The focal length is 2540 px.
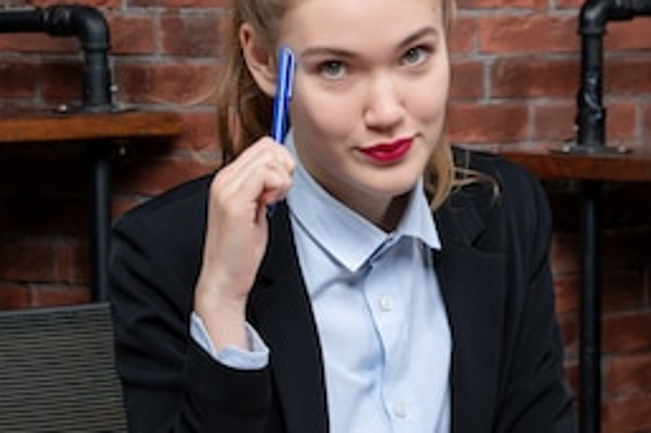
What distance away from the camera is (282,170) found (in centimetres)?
208

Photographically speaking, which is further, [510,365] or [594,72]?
[594,72]

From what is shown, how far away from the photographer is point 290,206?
227cm

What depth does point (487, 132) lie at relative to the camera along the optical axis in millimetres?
3708

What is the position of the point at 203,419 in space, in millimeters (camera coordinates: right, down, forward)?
(-99, 165, 2073)

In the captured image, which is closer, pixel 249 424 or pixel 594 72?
pixel 249 424

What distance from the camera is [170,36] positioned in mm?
3539

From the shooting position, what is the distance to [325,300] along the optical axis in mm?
2276

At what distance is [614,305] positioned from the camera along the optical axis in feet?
12.9

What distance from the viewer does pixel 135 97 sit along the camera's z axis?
3.59m

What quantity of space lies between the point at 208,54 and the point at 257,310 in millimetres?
1343

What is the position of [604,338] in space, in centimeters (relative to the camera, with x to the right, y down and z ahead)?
(43, 19, 391)

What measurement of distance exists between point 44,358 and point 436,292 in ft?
1.32

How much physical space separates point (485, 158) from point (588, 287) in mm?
1227

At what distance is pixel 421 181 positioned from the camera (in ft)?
7.67

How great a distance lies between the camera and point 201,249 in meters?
2.24

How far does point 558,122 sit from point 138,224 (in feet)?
5.37

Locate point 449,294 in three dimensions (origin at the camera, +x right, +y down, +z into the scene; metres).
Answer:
(0.11, 0.07, 2.30)

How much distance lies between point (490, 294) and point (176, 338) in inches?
11.7

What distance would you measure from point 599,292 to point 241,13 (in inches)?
57.0
